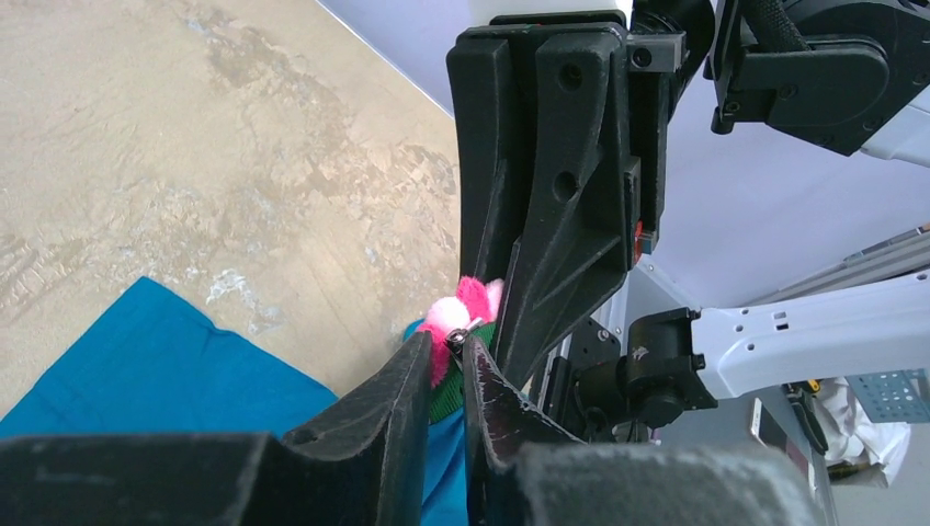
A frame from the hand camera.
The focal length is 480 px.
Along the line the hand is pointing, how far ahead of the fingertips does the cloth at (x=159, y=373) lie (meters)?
Around 0.066 metres to go.
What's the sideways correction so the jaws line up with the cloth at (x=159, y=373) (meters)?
For the cloth at (x=159, y=373): 0.189 metres left.
